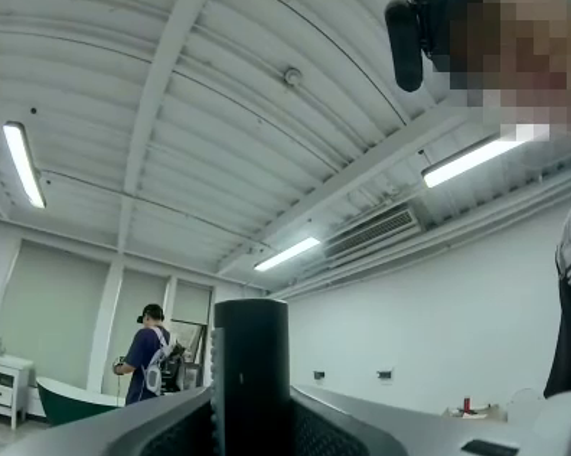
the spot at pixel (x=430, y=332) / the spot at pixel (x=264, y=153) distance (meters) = 2.76
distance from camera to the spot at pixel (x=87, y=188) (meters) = 1.94
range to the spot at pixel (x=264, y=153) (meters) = 1.94
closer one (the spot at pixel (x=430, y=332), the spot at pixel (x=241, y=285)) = spot at pixel (x=430, y=332)
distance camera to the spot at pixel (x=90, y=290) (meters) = 2.38
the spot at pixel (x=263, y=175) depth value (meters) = 2.15
